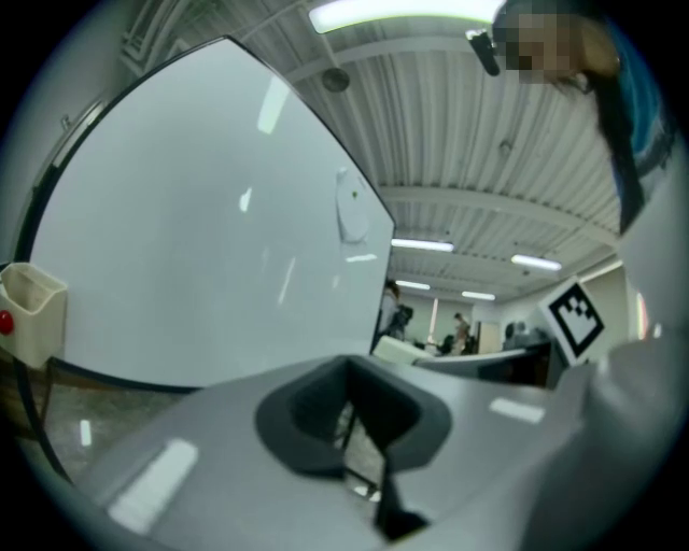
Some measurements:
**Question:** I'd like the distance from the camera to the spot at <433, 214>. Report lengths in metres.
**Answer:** The camera sees the spot at <433, 214> at a depth of 2.601 m.

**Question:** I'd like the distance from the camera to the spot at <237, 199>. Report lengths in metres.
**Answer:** The camera sees the spot at <237, 199> at a depth of 0.311 m.

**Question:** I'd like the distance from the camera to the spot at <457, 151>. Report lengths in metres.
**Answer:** The camera sees the spot at <457, 151> at a depth of 1.382 m.

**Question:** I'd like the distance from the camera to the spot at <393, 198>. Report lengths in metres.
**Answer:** The camera sees the spot at <393, 198> at a depth of 2.316 m.

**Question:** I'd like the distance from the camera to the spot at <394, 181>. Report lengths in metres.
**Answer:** The camera sees the spot at <394, 181> at a depth of 2.159 m.

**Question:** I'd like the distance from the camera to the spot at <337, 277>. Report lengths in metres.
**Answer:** The camera sees the spot at <337, 277> at a depth of 0.603 m.

